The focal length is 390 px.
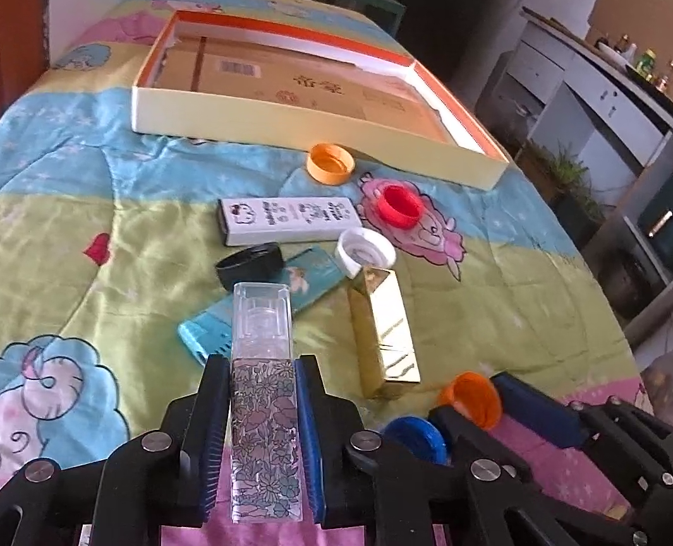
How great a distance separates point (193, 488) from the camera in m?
0.061

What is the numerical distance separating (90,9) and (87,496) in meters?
0.513

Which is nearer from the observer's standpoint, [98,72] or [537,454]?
[537,454]

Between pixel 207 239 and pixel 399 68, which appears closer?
pixel 207 239

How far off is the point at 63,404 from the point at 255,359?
76 millimetres

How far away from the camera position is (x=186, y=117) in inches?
8.68

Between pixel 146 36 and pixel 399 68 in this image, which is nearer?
pixel 146 36

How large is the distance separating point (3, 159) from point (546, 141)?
5.592 ft

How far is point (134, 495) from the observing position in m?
0.053

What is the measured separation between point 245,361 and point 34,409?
0.273ft

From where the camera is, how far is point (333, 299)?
0.186 m

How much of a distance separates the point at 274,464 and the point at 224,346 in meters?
0.060

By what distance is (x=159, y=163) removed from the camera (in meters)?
0.204

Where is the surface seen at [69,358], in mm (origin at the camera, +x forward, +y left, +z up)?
(120, 100, -34)

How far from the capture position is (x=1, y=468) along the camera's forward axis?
0.083 metres

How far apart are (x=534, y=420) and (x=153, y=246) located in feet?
0.661

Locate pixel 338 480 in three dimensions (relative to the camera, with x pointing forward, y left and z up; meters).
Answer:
(0.069, -0.002, -0.040)

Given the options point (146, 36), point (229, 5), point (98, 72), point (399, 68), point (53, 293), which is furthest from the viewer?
point (229, 5)

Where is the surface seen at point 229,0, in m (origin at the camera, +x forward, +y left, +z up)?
(0.537, 0.164, 0.473)

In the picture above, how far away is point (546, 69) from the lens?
4.083 ft

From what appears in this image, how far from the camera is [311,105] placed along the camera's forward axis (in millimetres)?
307

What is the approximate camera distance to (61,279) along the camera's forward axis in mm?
138

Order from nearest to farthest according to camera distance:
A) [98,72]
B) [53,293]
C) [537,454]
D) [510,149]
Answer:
[53,293]
[537,454]
[98,72]
[510,149]
